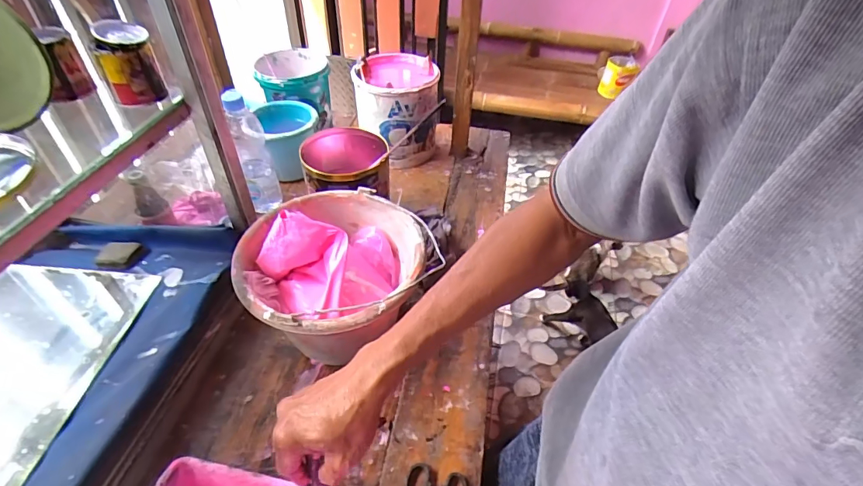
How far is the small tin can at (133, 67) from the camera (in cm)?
49.0
